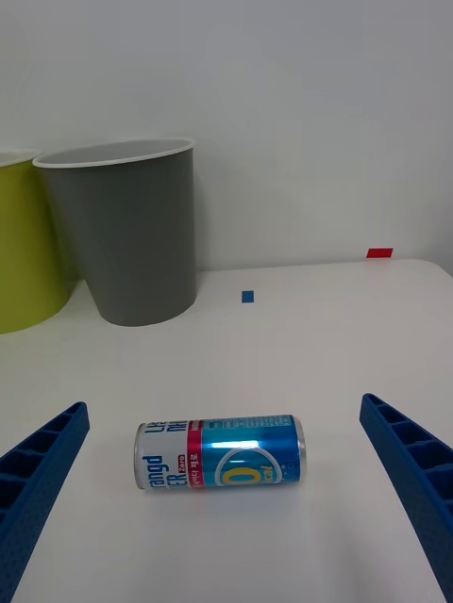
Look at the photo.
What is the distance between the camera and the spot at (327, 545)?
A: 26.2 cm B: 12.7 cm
A
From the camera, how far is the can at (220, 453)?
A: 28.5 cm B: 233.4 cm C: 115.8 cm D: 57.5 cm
A
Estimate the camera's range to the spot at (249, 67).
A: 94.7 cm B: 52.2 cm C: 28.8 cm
B
